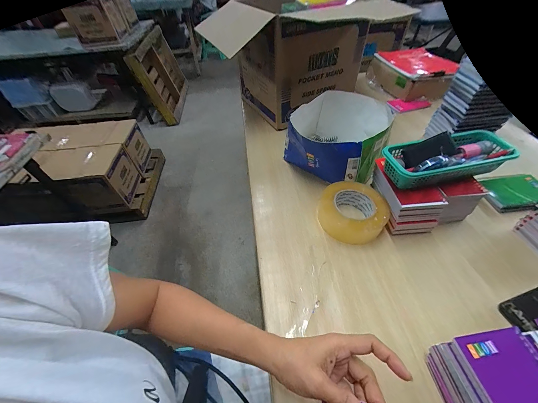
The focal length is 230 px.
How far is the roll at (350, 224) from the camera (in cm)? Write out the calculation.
Opposite edges: (317, 213), (390, 213)
Actual size ≈ 15.2 cm
Size in the image = 390 - 317 = 73 px
Depth = focal length × actual size / size in the image = 230 × 15.2 / 73 = 47.9 cm
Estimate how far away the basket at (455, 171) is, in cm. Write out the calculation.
Opposite edges: (385, 172), (517, 149)
Actual size ≈ 25.2 cm
Size in the image = √((517 - 385)² + (172 - 149)²) = 134 px
Depth = focal length × actual size / size in the image = 230 × 25.2 / 134 = 43.3 cm
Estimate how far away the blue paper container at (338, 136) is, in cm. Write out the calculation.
Opposite edges: (286, 135), (389, 135)
Actual size ≈ 25.9 cm
Size in the image = 389 - 286 = 103 px
Depth = focal length × actual size / size in the image = 230 × 25.9 / 103 = 57.8 cm
